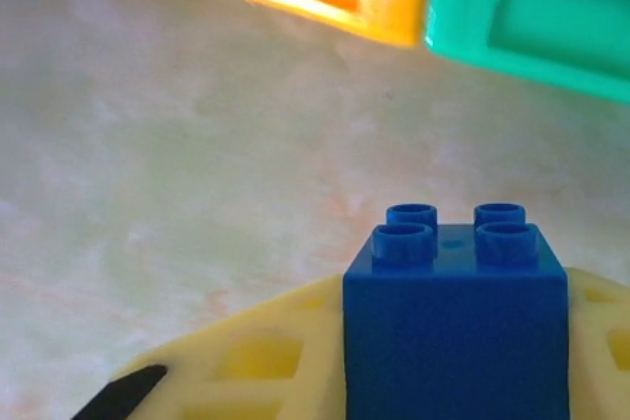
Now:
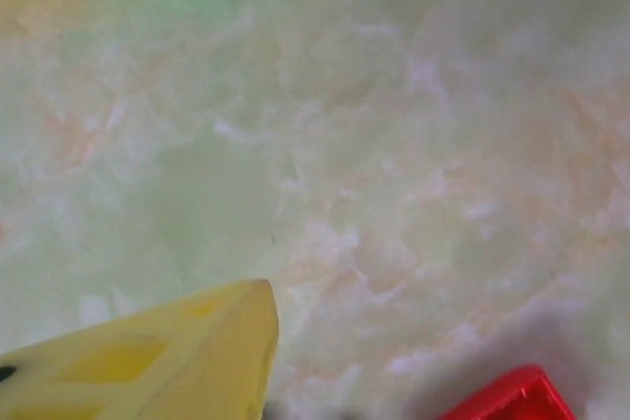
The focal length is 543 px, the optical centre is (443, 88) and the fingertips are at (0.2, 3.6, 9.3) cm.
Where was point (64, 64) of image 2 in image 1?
[379, 135]
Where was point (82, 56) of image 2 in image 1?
[407, 141]
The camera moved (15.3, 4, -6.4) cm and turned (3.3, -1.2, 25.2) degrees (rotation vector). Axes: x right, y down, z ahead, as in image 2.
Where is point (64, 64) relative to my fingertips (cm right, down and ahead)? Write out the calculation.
Match in image 1: (379, 135)
Lens distortion: small
With the camera's turn undone = (379, 135) rotated by (-3.3, 1.2, -25.2) degrees = (423, 186)
Disparity in x = 423 - 64 = 359 px
Pixels from centre = 423 - 443 = -20 px
Depth = (focal length · move right - pixels from centre · move ahead) / disparity = (543 · 15.3 - (-20) · (-6.4)) / 359 = (8307.9 - 128) / 359 = 8179.9 / 359 = 22.8 cm
Right of the camera ≈ -16.2 cm
Down from the camera ≈ -1.0 cm
From the fingertips = (right, down, depth) - fingertips = (-16.2, -1.0, 22.8) - (0.2, 3.6, 9.3) = (-16.4, -4.6, 13.5) cm
Between the fingers? no
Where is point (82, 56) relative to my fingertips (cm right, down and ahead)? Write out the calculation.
Match in image 1: (407, 141)
Lens distortion: small
With the camera's turn undone = (407, 141) rotated by (-3.3, 1.2, -25.2) degrees = (451, 180)
Disparity in x = 451 - 82 = 369 px
Pixels from centre = 451 - 443 = 8 px
Depth = (focal length · move right - pixels from centre · move ahead) / disparity = (543 · 15.3 - 8 · (-6.4)) / 369 = (8307.9 - (-51.2)) / 369 = 8359.1 / 369 = 22.7 cm
Right of the camera ≈ -15.3 cm
Down from the camera ≈ -1.4 cm
From the fingertips = (right, down, depth) - fingertips = (-15.3, -1.4, 22.7) - (0.2, 3.6, 9.3) = (-15.5, -5.0, 13.4) cm
Between the fingers? no
